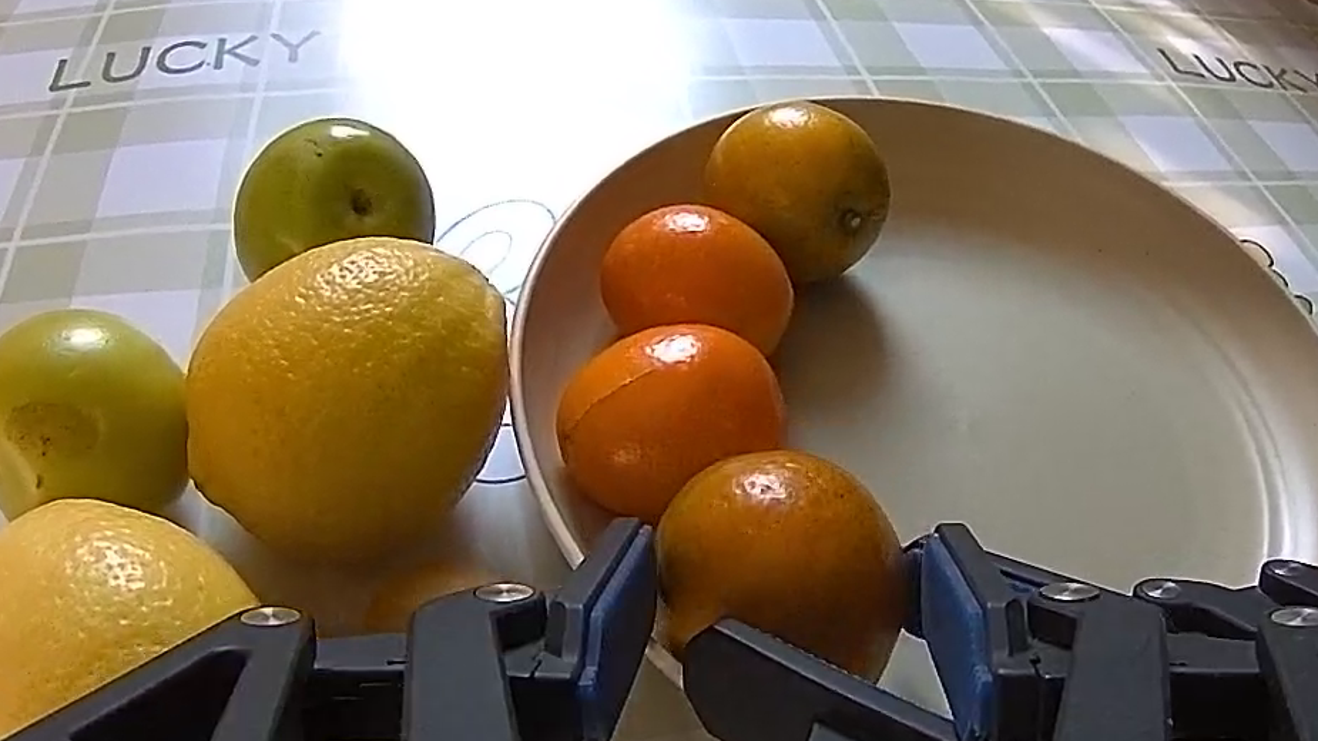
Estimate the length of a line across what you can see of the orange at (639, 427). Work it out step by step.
Actual span ≈ 3.8 cm
Endpoints: (568, 470), (761, 355)
Apparent span = sqrt((761 - 568)^2 + (470 - 355)^2) = 225 px
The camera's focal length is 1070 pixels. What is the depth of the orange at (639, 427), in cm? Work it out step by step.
Distance = focal length * actual span / apparent span = 1070 * 3.8 / 225 = 18.1 cm
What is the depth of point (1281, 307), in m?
0.245
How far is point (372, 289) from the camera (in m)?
0.161
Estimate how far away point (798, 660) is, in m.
0.121
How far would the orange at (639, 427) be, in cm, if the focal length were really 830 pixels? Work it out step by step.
Distance = focal length * actual span / apparent span = 830 * 3.8 / 225 = 14.0 cm
